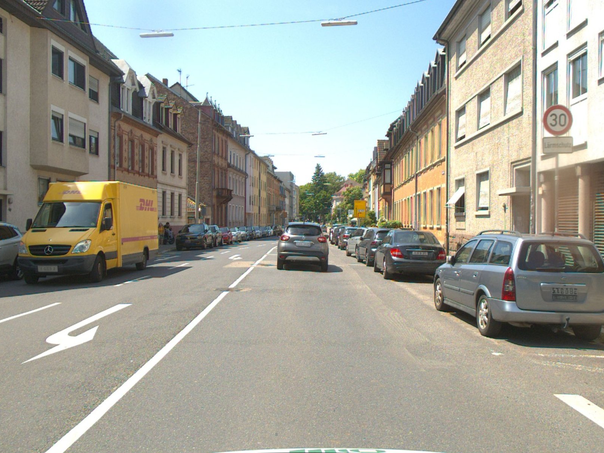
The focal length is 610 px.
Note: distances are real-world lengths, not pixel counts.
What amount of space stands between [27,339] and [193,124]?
2248 inches

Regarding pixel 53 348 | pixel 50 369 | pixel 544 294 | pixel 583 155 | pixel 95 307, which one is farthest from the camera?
pixel 583 155

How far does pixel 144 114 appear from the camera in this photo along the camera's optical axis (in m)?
41.9

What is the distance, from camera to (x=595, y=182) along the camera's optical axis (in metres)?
14.8

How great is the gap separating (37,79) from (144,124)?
1392 cm

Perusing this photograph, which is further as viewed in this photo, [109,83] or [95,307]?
[109,83]

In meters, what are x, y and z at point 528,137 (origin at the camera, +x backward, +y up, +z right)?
(-18.33, 2.56, 6.83)

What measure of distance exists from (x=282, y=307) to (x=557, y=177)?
10.1m

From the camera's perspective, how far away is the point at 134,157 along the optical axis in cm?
3955

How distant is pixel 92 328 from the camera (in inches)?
351

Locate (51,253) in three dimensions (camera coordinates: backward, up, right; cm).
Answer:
(-1555, -65, -637)

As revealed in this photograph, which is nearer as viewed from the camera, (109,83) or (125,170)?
(109,83)

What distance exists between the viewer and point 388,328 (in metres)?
9.19

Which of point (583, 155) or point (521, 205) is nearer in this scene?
point (583, 155)

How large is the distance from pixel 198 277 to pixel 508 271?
10563 millimetres

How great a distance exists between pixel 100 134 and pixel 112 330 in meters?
27.5

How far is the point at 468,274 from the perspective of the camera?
969cm

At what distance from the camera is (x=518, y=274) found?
8104 millimetres

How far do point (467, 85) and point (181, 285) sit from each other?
53.4ft

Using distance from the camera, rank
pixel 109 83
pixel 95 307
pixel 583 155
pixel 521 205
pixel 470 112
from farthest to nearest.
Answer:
pixel 109 83, pixel 470 112, pixel 521 205, pixel 583 155, pixel 95 307

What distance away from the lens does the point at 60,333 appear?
8.57 metres

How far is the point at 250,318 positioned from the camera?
9921mm

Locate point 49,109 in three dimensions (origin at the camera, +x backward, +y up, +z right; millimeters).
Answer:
(-26652, 4871, -11035)
